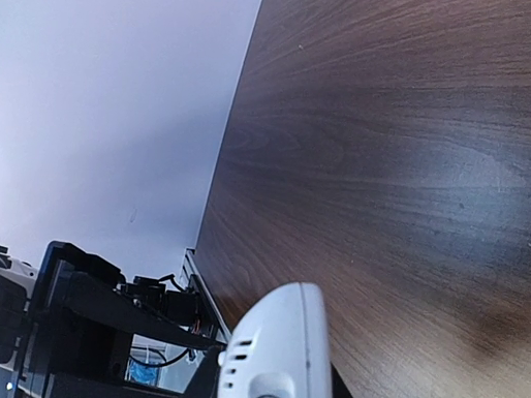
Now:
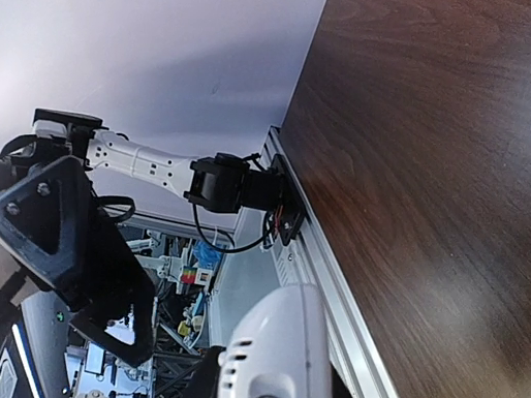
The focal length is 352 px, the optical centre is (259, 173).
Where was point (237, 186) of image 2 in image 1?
[156, 306]
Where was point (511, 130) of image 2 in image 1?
[355, 233]
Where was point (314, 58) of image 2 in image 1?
[217, 184]
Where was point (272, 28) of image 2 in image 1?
[178, 159]
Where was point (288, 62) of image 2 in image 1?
[196, 189]
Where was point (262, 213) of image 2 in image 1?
[185, 329]
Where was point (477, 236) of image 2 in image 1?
[340, 322]
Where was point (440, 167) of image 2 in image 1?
[309, 271]
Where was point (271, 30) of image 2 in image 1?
[178, 161]
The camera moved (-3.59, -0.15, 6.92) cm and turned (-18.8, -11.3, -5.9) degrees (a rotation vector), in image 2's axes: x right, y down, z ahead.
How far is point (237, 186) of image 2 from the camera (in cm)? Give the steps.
Same point in image 1: (156, 306)
Lens distortion: too large to triangulate
Depth by eye ≈ 53.0 cm
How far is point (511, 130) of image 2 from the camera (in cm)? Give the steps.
Same point in image 1: (355, 233)
Lens distortion: too large to triangulate
Depth by eye ≈ 18.8 cm
